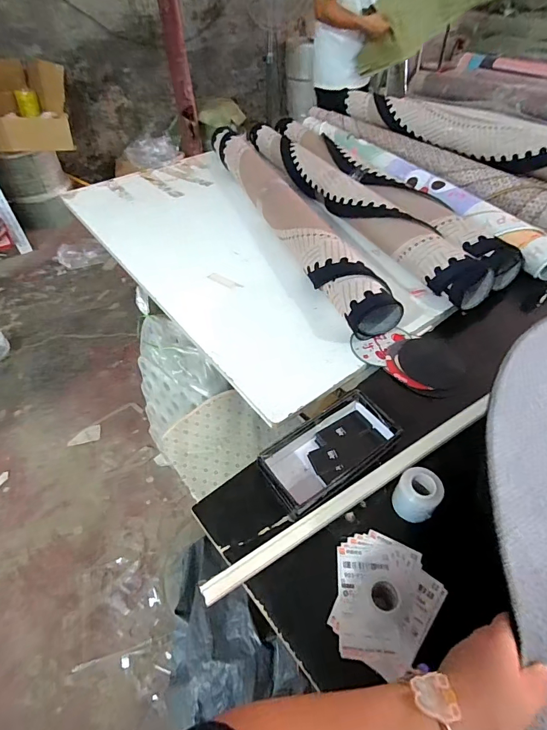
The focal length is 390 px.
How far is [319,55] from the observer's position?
1.993 m

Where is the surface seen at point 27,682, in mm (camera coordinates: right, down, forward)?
(-650, 838, 1032)

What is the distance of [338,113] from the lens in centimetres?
150.8

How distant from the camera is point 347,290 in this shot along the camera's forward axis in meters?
0.799

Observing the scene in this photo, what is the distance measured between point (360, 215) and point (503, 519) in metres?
0.881

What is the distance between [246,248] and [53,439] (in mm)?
1090

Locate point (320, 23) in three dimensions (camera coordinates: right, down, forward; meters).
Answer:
(0.226, -1.632, 1.873)

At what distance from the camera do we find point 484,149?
46.23 inches

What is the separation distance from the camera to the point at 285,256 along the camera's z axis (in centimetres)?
101.0

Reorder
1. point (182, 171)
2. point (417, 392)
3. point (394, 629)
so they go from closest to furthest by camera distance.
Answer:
point (394, 629) < point (417, 392) < point (182, 171)

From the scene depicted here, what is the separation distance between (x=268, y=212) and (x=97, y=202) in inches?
22.61

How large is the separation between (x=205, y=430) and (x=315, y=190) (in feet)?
2.539

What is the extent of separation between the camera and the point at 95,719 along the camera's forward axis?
999 mm

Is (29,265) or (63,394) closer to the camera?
(63,394)

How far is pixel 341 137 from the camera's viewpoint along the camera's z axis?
53.72 inches

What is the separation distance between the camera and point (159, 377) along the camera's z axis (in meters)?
1.194

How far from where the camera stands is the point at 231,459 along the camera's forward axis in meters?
1.017

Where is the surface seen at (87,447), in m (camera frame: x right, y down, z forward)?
(-0.724, 0.322, 1.522)

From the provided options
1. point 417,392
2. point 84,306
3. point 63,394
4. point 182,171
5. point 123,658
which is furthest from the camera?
point 84,306

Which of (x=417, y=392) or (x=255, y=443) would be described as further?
(x=255, y=443)

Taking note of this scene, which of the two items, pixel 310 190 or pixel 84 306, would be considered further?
pixel 84 306

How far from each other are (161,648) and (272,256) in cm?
112.8

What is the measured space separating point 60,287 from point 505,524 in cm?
227.1
